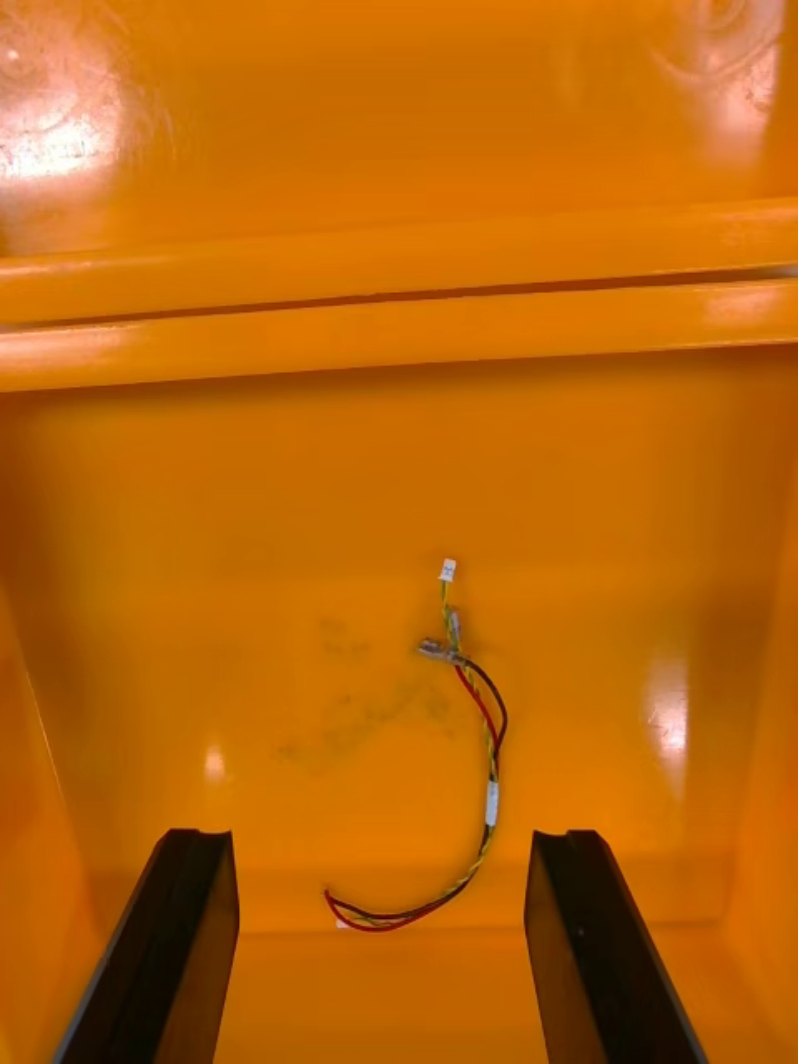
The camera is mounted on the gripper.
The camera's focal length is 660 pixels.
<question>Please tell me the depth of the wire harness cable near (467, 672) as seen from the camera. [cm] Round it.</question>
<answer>26</answer>
